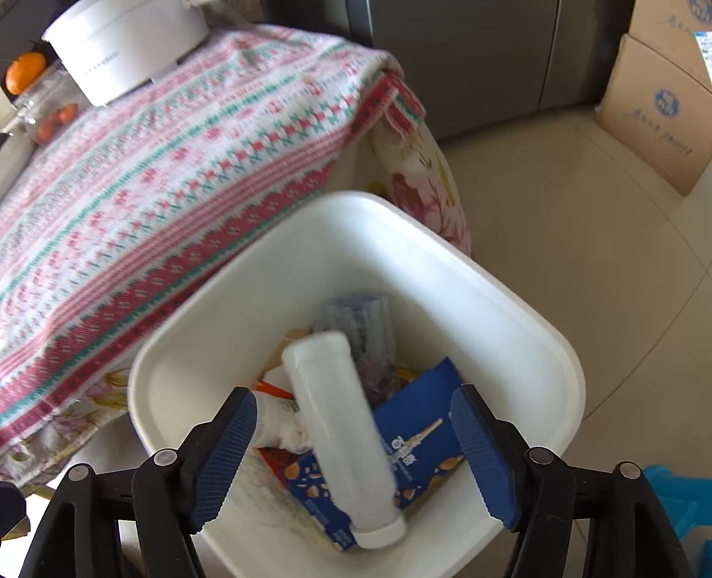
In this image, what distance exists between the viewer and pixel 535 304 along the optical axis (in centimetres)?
45.3

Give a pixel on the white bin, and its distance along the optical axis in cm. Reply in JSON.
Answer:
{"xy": [511, 311], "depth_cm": 17.8}

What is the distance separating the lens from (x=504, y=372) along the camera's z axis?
0.22 m

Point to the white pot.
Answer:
[119,40]

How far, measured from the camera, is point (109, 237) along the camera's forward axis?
0.582ft

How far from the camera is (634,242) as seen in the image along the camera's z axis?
1.588 feet

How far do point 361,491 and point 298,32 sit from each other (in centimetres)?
48.0

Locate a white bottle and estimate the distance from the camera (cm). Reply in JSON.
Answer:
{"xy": [337, 427], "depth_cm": 22.7}

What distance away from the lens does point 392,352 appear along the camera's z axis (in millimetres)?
306

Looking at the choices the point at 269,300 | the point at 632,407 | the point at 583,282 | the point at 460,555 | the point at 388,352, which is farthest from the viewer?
the point at 583,282

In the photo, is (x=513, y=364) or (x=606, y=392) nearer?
(x=513, y=364)

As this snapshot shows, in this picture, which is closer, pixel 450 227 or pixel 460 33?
pixel 450 227

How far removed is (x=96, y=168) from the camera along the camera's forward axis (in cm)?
23.7

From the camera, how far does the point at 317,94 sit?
191mm

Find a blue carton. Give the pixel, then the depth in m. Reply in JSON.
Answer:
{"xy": [418, 444], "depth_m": 0.268}

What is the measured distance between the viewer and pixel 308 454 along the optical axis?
23.5cm

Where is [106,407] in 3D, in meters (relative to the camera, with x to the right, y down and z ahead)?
(-0.214, 0.092, 0.214)

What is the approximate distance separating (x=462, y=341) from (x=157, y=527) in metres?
0.24

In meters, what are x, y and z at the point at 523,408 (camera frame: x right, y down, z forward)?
(0.119, 0.078, 0.207)

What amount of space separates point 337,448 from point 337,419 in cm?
2.2

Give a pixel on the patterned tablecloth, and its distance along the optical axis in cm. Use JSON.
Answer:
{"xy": [169, 177], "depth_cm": 19.1}

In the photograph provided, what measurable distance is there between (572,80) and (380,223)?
2.534 ft
